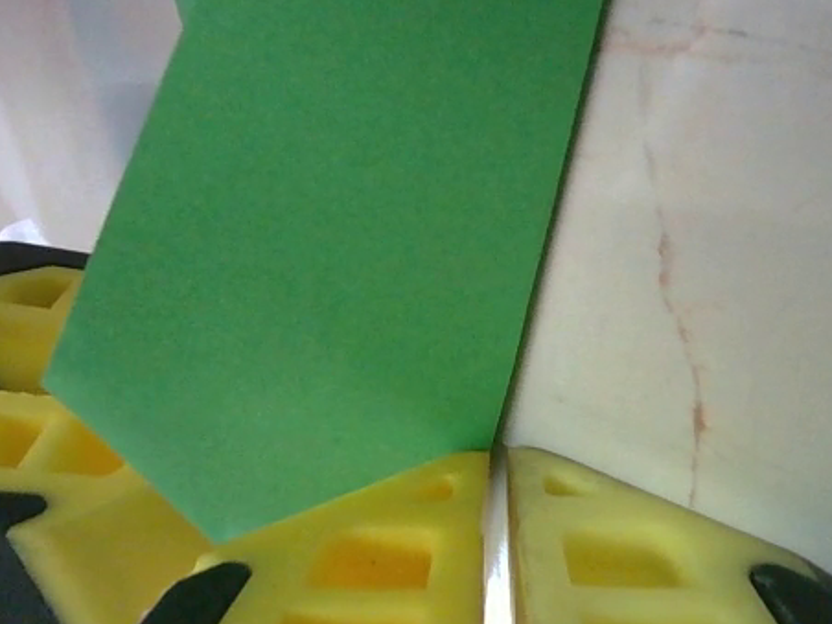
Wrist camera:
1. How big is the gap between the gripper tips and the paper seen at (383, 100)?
2.1 in.
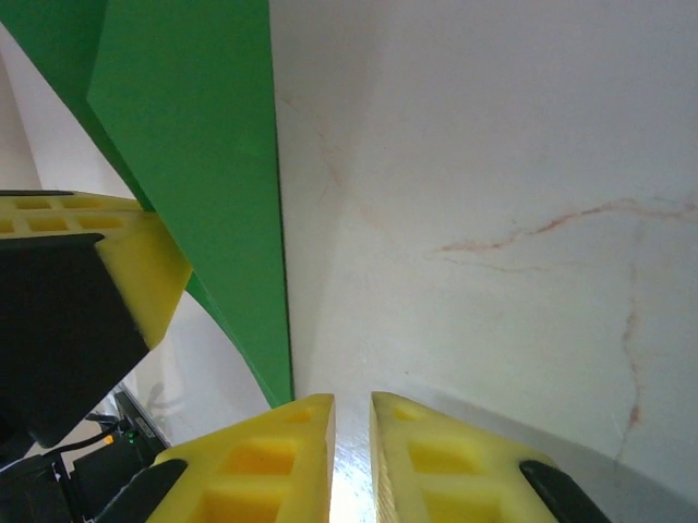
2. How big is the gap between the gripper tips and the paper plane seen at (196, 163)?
3.2 in.
